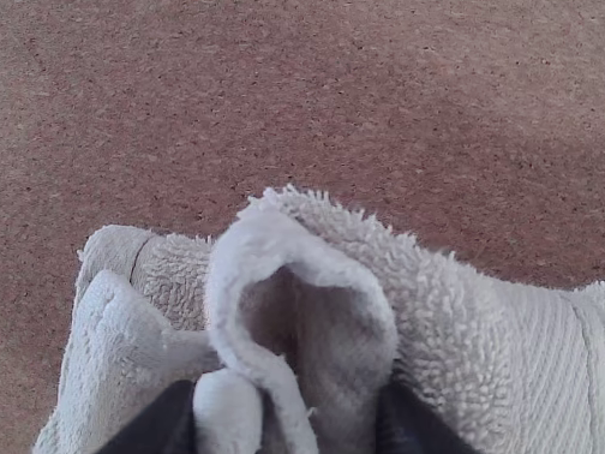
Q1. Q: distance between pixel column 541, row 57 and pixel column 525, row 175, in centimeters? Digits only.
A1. 3.2

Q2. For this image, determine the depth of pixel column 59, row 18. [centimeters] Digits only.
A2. 17.4

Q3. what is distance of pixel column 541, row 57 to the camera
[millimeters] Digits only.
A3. 153

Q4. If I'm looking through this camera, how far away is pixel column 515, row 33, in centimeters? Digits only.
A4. 15.4

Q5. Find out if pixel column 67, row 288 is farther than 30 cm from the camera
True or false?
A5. false

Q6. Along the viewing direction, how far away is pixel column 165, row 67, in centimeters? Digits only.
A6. 16.7

